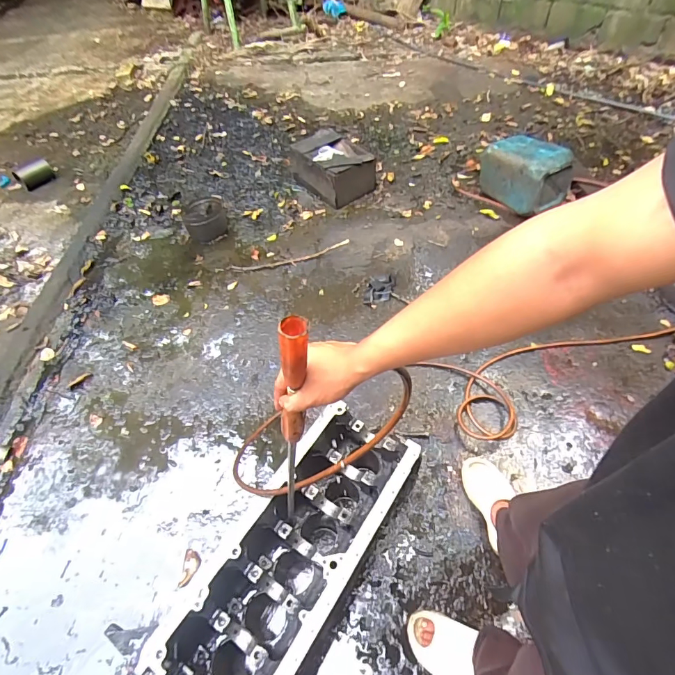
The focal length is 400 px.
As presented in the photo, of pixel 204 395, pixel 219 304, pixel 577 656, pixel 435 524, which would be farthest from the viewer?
pixel 219 304

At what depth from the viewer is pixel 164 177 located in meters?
2.431

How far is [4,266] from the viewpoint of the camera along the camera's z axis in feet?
6.386

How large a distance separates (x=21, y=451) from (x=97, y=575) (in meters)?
0.552

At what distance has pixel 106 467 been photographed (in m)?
1.322

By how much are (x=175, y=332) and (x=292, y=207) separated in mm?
962

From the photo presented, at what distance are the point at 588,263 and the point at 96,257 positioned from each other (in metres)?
2.220

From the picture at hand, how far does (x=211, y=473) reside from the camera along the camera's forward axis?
4.307 ft

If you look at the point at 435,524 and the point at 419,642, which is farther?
the point at 435,524

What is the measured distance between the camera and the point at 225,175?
2.395 metres

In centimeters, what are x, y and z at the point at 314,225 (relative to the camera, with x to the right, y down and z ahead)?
(-11.8, -58.7, 211.3)

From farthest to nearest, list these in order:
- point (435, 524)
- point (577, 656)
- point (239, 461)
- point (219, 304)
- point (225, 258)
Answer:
point (225, 258)
point (219, 304)
point (239, 461)
point (435, 524)
point (577, 656)

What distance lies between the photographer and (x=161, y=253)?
1.999 meters

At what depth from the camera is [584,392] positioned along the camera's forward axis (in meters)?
1.423

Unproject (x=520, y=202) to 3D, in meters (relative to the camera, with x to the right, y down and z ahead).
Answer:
(0.905, -0.667, 2.005)

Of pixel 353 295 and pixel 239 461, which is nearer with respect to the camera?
pixel 239 461

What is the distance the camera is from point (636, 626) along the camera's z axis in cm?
27.3

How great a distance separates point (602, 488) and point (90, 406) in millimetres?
1611

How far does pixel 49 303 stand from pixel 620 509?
7.037 ft

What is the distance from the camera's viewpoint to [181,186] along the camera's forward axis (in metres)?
2.339

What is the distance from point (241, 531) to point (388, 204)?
1.721 metres

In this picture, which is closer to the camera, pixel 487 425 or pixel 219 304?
pixel 487 425

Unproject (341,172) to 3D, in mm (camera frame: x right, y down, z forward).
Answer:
(19, -835, 2054)
